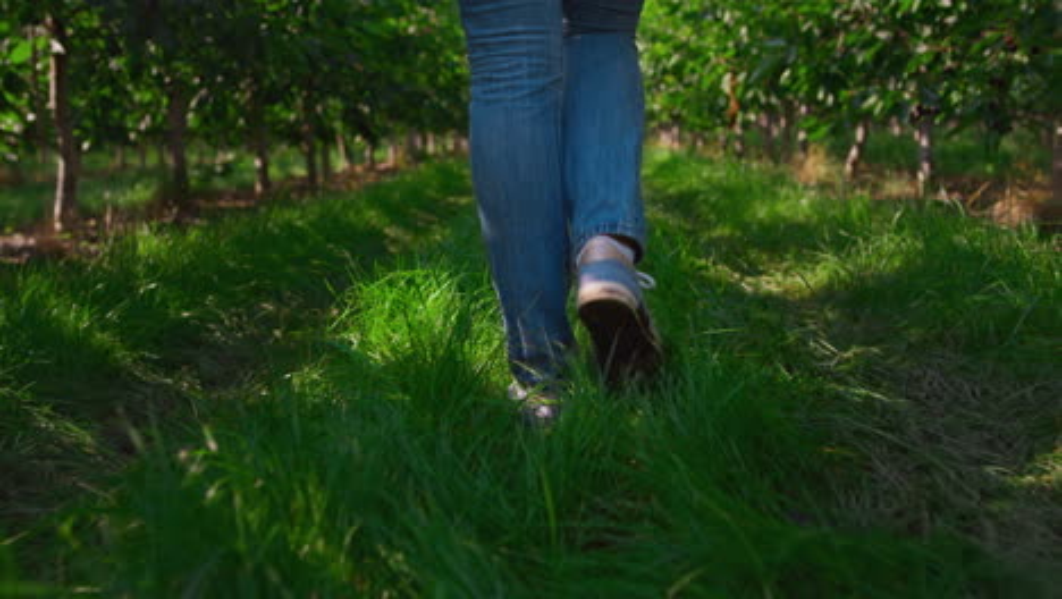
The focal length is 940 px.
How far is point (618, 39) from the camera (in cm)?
223.6
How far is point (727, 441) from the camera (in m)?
1.87
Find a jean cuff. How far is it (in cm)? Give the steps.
Pixel: (611, 232)
Edge pixels: (572, 239), (643, 234)
Apparent size = sqrt((643 - 572)^2 + (239 - 234)^2) = 71 px
Real size: about 15.6 cm
Depth = focal length * real size / apparent size = 940 * 15.6 / 71 = 206.5 cm
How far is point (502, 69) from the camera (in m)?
2.04
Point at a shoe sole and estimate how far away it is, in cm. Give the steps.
Pixel: (620, 339)
Edge pixels: (597, 293), (645, 377)
Apparent size = sqrt((645 - 597)^2 + (377 - 293)^2) = 97 px
Real size: about 20.6 cm
Depth = focal length * real size / apparent size = 940 * 20.6 / 97 = 199.6 cm
